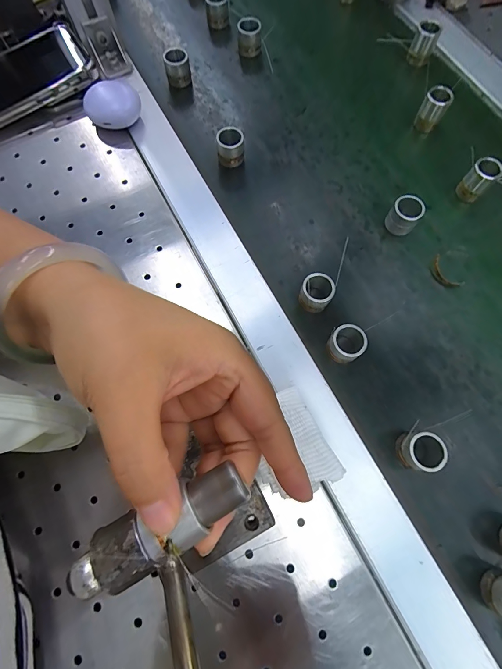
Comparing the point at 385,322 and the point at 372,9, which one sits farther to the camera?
the point at 372,9

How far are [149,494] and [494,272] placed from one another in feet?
1.03

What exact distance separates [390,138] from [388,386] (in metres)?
0.26

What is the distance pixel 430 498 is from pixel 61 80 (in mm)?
485

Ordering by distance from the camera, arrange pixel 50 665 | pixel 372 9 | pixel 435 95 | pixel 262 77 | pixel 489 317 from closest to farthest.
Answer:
1. pixel 50 665
2. pixel 489 317
3. pixel 435 95
4. pixel 262 77
5. pixel 372 9

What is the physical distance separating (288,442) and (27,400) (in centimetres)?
14.2

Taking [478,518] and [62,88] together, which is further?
[62,88]

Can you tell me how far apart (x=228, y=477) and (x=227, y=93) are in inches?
14.74

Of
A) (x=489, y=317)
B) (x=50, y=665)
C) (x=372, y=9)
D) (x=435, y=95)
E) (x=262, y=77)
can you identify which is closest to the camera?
(x=50, y=665)

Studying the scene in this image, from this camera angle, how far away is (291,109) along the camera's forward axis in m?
0.33

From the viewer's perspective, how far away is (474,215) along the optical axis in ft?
0.96

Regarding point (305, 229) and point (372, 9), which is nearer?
point (305, 229)

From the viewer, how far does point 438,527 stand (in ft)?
0.72

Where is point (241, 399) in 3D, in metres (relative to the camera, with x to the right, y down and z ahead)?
(-0.005, 0.030, 0.150)

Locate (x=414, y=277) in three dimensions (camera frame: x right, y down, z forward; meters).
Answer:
(0.141, -0.049, 0.275)

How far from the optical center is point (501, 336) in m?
0.26

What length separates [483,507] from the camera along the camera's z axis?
22.0cm

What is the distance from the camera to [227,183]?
12.24 inches

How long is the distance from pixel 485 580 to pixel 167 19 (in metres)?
0.60

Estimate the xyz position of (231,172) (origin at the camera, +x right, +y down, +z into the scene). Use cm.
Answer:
(-1.9, -16.0, 31.3)

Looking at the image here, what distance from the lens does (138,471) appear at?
11.6 centimetres

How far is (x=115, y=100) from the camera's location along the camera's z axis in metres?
0.31

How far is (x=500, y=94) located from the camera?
337 millimetres
